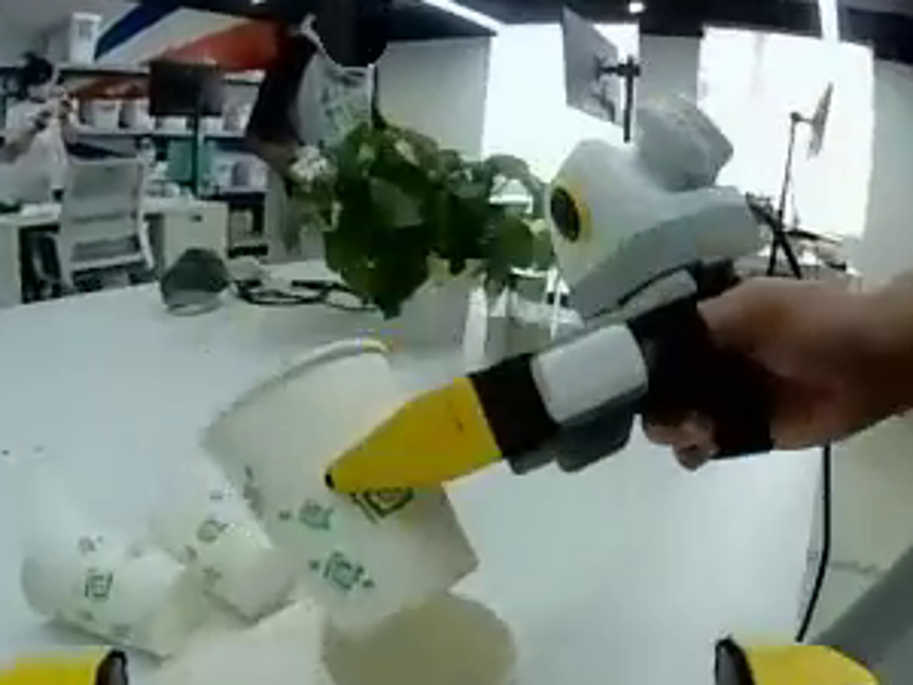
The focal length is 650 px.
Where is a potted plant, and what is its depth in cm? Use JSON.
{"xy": [421, 217], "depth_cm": 81.5}
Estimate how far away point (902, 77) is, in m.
3.901
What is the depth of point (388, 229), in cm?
83.2
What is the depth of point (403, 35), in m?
6.242
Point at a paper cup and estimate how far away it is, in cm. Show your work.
Pixel: (375, 552)
Endpoints: (282, 372), (400, 609)
Span in pixels = √((400 - 282)² + (609 - 372)²) = 265 px
Real span ≈ 8.3 cm
Distance from the camera = focal length · real span / span in pixels = 650 · 8.3 / 265 = 20.4 cm
